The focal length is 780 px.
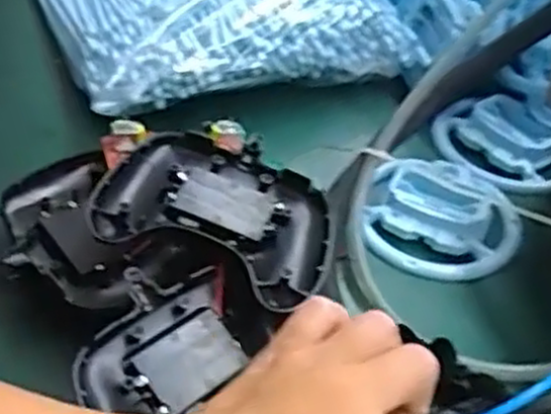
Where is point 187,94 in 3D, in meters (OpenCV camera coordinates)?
(-0.062, -0.078, 0.539)

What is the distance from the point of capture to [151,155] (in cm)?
43.0

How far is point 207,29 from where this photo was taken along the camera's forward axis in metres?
0.545

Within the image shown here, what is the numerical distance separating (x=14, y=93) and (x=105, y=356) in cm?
29.1

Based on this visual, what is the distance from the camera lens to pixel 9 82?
59.0cm

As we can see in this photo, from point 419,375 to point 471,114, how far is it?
1.019ft

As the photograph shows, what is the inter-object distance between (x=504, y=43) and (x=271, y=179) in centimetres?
17.7

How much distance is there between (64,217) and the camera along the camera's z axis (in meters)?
0.435

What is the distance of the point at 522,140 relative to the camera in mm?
539

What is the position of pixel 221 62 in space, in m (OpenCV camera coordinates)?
(-0.038, -0.099, 0.532)

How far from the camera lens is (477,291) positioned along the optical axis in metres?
0.466

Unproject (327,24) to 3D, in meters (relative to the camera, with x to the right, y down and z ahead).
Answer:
(0.035, -0.129, 0.559)

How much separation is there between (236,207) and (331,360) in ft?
0.452

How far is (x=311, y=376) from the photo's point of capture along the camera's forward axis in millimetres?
295

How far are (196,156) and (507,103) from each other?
0.842 feet

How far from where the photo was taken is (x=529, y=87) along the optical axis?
0.573m

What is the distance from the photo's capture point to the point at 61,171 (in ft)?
1.531
